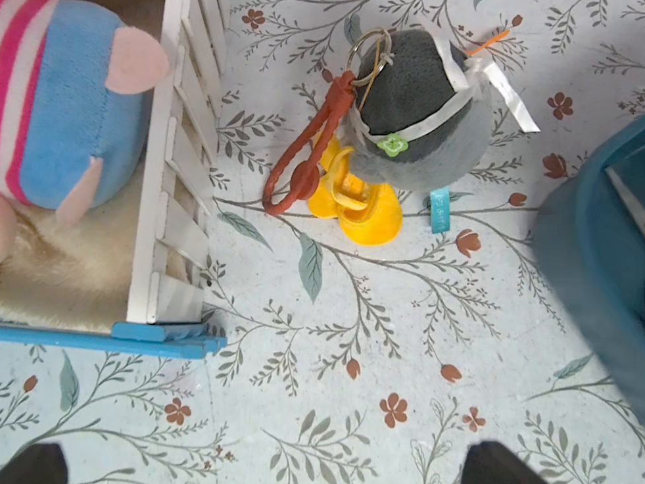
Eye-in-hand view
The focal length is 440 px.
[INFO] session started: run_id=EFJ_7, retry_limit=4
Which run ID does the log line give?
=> The run ID is EFJ_7.
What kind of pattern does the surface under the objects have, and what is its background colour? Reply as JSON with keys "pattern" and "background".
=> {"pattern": "floral with leafy stems", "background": "white"}
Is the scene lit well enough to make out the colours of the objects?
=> Yes, the lighting is bright and fairly even, so the colours are easy to make out.
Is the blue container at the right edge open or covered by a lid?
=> It is open at the top, with no lid over the part in view.
How far does the grey plush toy at (416, 125) sit from the gripper fingertips?
=> 6.4 in
